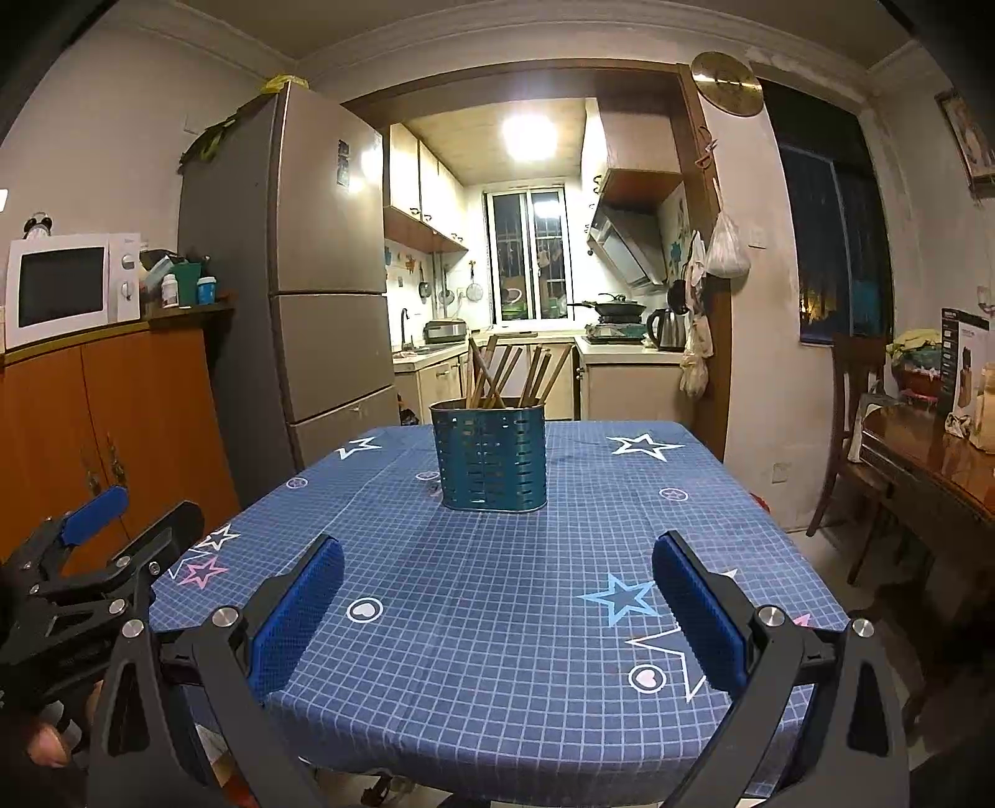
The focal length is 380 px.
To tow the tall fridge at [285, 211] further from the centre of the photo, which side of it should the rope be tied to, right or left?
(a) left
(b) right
a
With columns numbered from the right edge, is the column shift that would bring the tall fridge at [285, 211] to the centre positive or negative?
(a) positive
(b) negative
b
